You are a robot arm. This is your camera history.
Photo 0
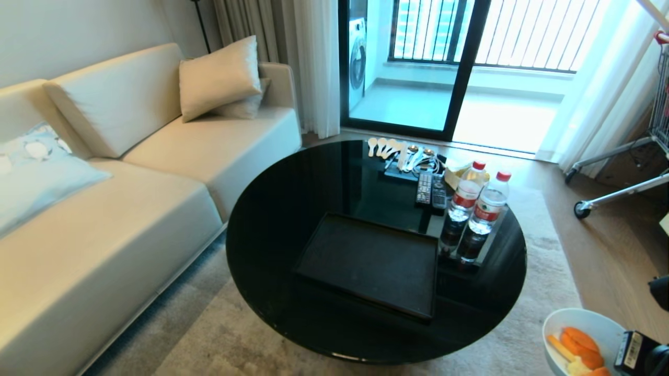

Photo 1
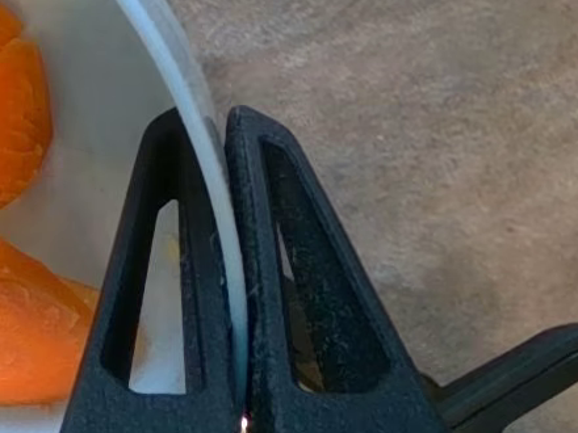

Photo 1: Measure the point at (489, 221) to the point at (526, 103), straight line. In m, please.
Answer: Close to 0.114m.
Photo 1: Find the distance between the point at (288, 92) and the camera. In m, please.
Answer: About 0.755m.
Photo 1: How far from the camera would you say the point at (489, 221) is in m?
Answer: The depth is 0.821m.
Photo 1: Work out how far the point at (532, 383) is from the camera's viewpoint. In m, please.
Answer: Close to 0.285m.
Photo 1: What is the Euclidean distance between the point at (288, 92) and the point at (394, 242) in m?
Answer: Best guess: 0.177m.
